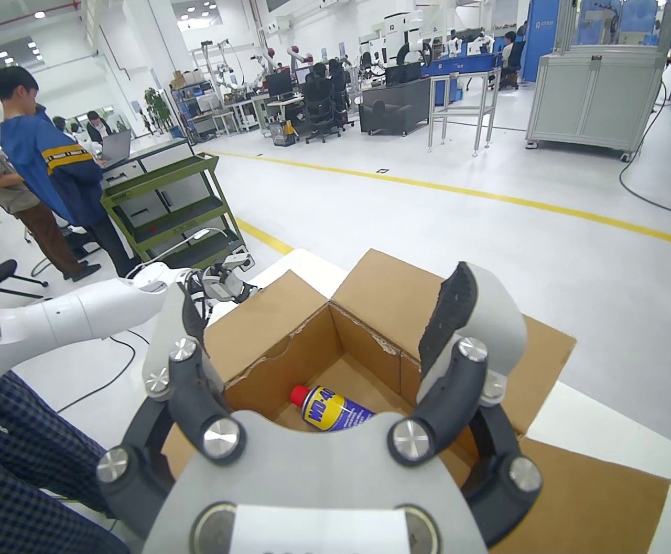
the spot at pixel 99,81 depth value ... 4.5 metres
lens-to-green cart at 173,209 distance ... 1.6 metres
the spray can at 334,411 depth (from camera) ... 0.4 metres
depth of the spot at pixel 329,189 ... 2.6 metres
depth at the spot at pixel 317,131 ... 4.1 metres
